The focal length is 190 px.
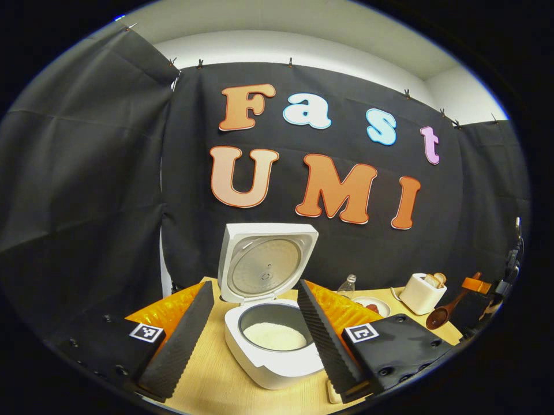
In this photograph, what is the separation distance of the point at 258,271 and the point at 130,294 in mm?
701

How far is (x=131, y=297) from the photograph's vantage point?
0.559 m

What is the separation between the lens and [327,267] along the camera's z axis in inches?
33.02

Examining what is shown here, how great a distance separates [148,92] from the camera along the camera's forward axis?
0.549m

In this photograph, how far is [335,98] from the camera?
759 millimetres

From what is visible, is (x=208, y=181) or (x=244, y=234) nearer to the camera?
(x=244, y=234)

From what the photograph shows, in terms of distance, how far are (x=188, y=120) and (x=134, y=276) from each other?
915mm

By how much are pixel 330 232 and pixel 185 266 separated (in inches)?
31.07

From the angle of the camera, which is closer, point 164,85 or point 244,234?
point 244,234

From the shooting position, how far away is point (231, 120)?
2.548ft

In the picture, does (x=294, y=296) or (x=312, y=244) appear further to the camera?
(x=294, y=296)

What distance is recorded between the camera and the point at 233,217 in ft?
2.781

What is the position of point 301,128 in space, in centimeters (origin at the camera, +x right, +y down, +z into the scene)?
(12.2, -41.5, 78.0)

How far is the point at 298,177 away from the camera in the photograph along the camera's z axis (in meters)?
0.798

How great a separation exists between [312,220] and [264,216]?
0.712 feet

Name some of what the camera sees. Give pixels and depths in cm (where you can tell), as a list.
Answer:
- spoon (444, 314)
- white rice cooker (283, 366)
- plate (385, 308): 57.6 cm
- toaster (422, 294)

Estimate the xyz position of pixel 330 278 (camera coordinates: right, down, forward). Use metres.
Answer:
(0.278, 0.399, 0.843)

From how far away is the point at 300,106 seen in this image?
30.30 inches
